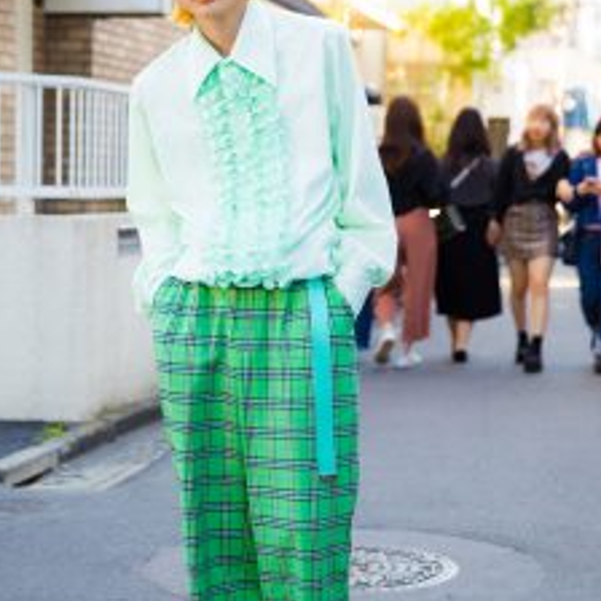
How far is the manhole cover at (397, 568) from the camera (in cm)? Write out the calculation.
Endpoints: (350, 567), (457, 573)
Real span ≈ 37.9 cm
Span in pixels = √((457 - 350)² + (573 - 567)²) = 107 px
Focal length ≈ 1700 px
Depth = focal length · real span / span in pixels = 1700 · 37.9 / 107 = 602.1 cm
